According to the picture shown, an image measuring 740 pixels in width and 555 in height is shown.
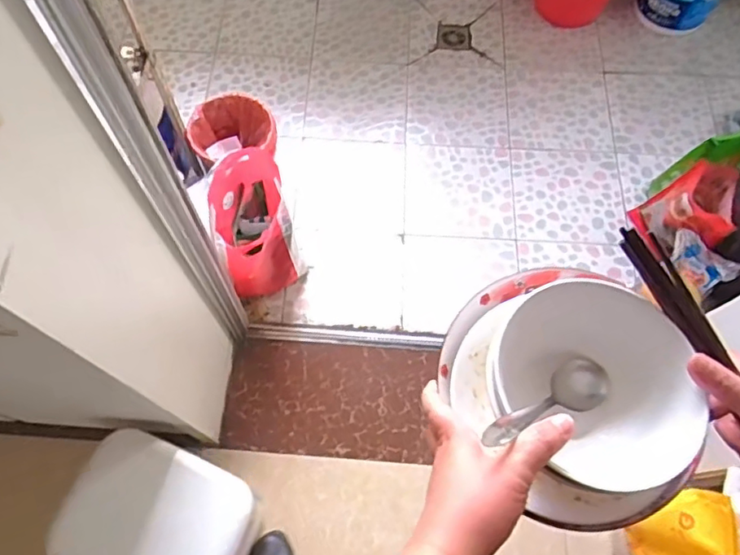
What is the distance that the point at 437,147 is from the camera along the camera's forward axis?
1756 mm

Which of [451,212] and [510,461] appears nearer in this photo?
[510,461]

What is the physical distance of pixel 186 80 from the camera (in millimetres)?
1821

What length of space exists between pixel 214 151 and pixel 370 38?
682 mm

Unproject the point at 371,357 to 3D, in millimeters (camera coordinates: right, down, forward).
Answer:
(3, 193, 1393)

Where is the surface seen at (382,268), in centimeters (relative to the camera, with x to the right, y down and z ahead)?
(3.3, -2.3, 158.3)

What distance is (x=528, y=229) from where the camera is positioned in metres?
1.629

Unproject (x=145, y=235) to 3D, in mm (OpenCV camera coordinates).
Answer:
(-318, -59, 811)

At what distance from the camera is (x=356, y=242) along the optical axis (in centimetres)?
163.3

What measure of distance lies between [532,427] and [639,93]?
5.862 feet

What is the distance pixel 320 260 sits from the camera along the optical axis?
63.09 inches

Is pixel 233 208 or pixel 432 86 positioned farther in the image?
pixel 432 86

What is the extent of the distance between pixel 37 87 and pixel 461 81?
4.970ft

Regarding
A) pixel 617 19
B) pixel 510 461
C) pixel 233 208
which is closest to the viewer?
pixel 510 461

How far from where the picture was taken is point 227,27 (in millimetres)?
1913

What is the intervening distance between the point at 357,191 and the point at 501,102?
540 millimetres

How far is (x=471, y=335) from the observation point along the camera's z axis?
1.557 ft

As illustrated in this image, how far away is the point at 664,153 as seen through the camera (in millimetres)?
1700

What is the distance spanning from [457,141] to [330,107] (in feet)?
1.321

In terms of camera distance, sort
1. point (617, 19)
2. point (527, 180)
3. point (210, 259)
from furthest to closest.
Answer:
point (617, 19), point (527, 180), point (210, 259)

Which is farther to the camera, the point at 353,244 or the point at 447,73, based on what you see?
the point at 447,73

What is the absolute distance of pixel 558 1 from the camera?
6.095 ft

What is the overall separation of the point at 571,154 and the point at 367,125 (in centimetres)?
61.4
